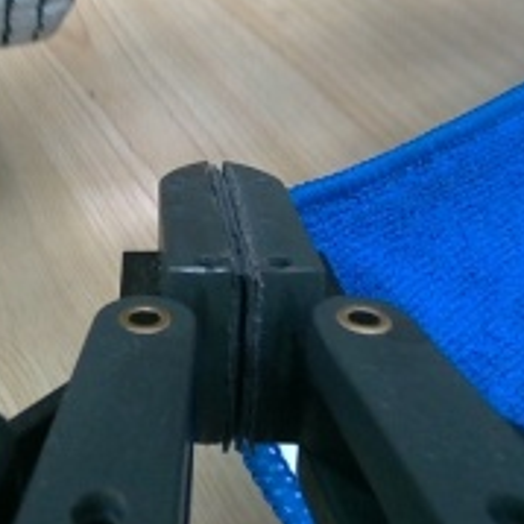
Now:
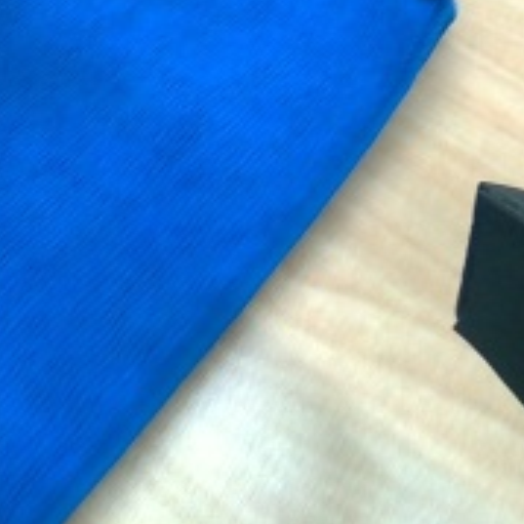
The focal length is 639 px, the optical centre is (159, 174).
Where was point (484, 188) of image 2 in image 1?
out of view
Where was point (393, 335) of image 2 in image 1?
out of view
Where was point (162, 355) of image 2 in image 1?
out of view
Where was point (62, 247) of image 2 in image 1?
out of view
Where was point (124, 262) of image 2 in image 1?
out of view
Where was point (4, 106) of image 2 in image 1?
out of view
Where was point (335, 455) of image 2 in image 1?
out of view
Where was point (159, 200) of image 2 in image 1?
out of view
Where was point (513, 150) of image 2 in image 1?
out of view
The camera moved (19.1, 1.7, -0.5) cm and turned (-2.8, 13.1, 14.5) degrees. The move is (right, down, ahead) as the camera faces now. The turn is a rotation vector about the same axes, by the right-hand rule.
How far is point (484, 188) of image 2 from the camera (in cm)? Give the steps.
Same point in image 1: out of view, so can't triangulate
Estimated depth ≈ 9.2 cm
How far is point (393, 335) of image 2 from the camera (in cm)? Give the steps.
Same point in image 1: out of view, so can't triangulate
Estimated depth ≈ 15.1 cm
